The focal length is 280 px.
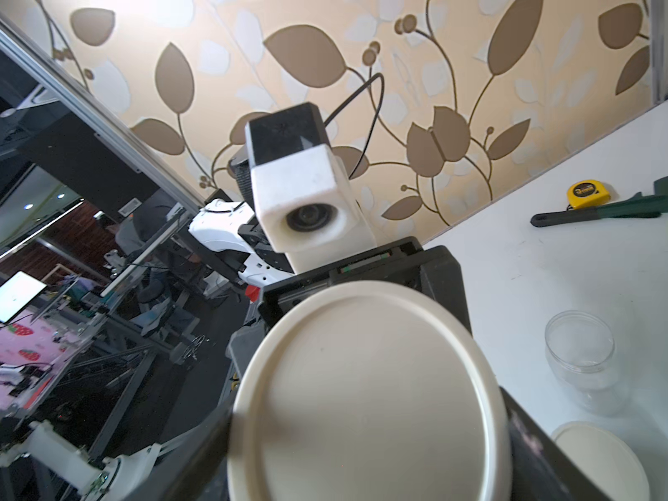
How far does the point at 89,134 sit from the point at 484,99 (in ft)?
3.211

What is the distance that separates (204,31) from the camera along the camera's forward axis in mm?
557

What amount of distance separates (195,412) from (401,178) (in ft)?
8.454

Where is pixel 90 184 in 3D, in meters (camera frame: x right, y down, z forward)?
(-0.629, -0.162, 0.808)

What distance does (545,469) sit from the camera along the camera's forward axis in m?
0.060

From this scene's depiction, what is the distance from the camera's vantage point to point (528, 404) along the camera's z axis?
0.372 meters

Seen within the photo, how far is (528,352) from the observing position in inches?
16.08

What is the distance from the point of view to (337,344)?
0.095m

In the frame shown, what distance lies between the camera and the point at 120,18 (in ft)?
1.832

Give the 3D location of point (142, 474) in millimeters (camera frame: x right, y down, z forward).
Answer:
(-558, 618, 909)

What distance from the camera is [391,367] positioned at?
0.090 m

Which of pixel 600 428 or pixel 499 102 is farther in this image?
pixel 499 102

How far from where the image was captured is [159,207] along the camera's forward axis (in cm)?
92.7

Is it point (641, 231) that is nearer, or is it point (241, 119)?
point (641, 231)

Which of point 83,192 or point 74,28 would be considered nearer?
point 74,28

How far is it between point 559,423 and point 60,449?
4.170 ft

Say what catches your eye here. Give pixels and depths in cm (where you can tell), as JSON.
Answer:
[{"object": "empty jar", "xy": [581, 360]}, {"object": "green wrench", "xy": [607, 210], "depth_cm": 43.7}]

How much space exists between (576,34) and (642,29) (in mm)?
136
